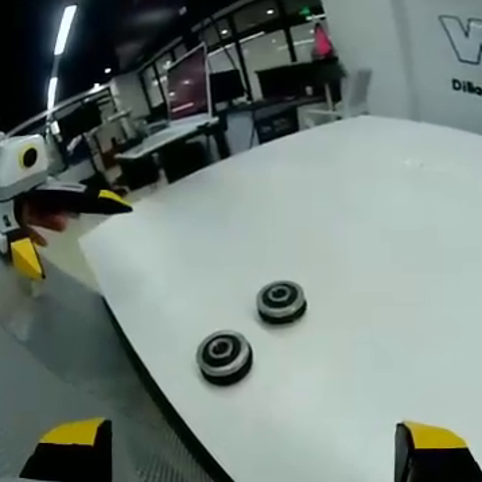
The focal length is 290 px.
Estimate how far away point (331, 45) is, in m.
1.70
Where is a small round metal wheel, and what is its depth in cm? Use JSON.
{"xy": [225, 356], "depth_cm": 20.6}
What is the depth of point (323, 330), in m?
0.23
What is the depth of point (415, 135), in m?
0.66
